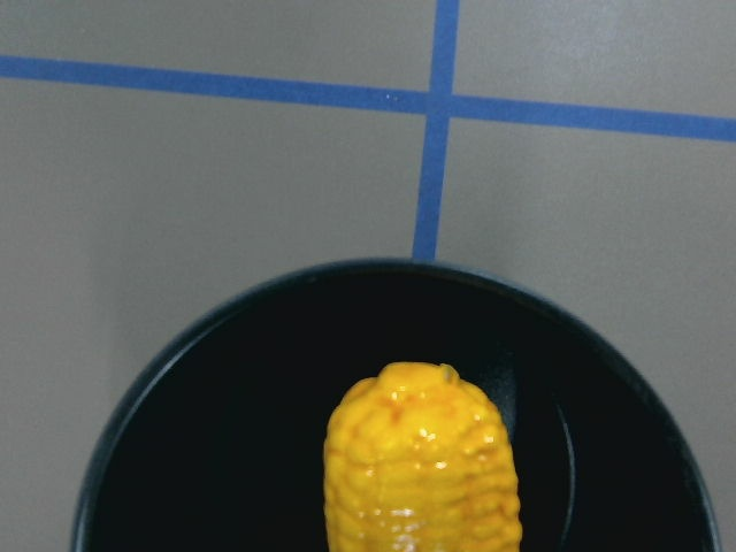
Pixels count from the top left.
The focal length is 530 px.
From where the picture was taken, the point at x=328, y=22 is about 0.233 metres away.
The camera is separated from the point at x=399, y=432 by 0.153 metres.
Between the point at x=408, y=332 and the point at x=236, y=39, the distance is 0.149 metres.
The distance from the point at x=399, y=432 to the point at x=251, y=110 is 0.155 metres.
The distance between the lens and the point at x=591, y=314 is 0.225 metres.
